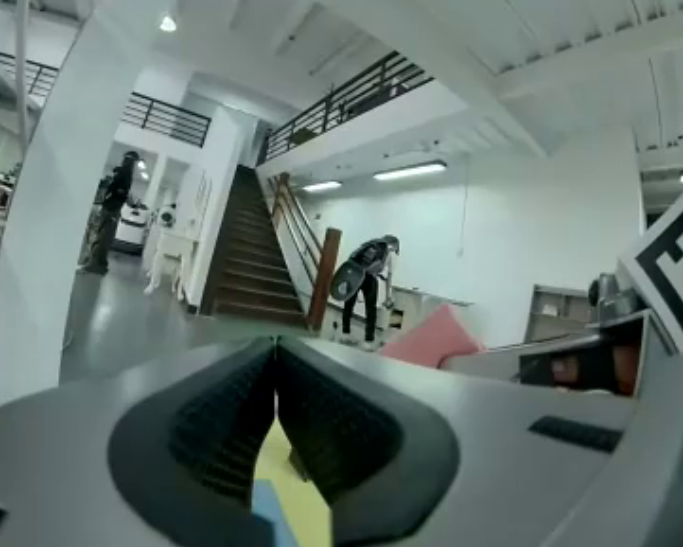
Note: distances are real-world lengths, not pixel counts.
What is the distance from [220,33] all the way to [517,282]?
7.35 m

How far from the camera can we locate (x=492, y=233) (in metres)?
3.23

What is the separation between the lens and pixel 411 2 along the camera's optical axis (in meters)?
1.34

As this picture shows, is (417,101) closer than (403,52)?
No

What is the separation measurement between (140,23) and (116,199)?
2.84m

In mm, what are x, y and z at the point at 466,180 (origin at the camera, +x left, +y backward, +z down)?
(-1611, -3499, -1090)

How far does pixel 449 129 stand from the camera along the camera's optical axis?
2.64 metres

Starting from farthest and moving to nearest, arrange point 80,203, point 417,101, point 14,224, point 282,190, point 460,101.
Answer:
point 282,190, point 417,101, point 460,101, point 80,203, point 14,224

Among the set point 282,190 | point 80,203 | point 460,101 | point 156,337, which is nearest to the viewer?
point 80,203

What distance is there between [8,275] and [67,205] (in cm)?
30.0

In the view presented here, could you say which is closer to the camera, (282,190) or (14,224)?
(14,224)

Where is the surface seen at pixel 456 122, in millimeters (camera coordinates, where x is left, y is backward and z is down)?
(-1142, -2444, -1338)

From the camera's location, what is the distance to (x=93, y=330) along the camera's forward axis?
1.52 meters

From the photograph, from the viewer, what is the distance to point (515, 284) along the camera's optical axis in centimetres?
300.9

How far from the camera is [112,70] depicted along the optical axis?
59.8cm

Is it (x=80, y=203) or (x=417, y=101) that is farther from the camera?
(x=417, y=101)

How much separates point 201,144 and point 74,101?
237.09 inches

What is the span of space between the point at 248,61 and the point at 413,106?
16.585 feet

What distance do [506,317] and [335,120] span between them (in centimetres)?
373.7

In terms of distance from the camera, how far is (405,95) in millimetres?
2699

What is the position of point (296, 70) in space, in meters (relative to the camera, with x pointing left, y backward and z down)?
(0.933, -5.911, -4.982)

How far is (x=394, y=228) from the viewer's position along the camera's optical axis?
14.047ft

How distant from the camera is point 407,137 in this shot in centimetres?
303.9
